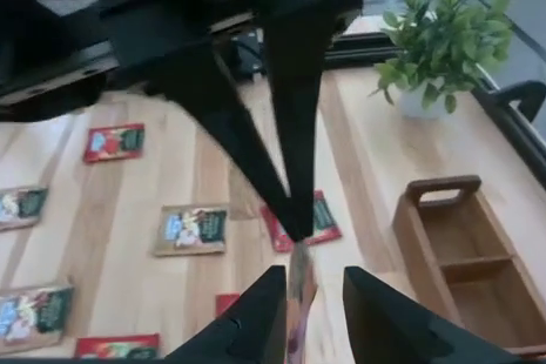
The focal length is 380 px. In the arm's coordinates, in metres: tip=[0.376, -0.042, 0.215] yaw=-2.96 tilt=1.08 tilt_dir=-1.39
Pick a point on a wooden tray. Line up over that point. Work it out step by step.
Wooden tray: pixel (471, 282)
Spot straight below the gripper: below the picture
Error right in the picture ≈ 0.163 m
Error up in the picture ≈ 0.124 m
Picture right, in the arm's axes = (cos(yaw), sin(yaw)) = (cos(-2.96), sin(-2.96)) = (-0.984, -0.181)
Picture up, in the arm's axes = (-sin(yaw), cos(yaw)) = (0.181, -0.984)
Move = error right × picture right + error up × picture up = 0.163 × (-0.984, -0.181) + 0.124 × (0.181, -0.984) = (-0.138, -0.152) m
New position = tip + move = (0.376, -0.042) + (-0.138, -0.152) = (0.238, -0.194) m
Length of the move = √((-0.138)² + (-0.152)²) = 0.205 m
Lined up to begin with (within 0.02 m)? 0.205 ≥ 0.02, so no
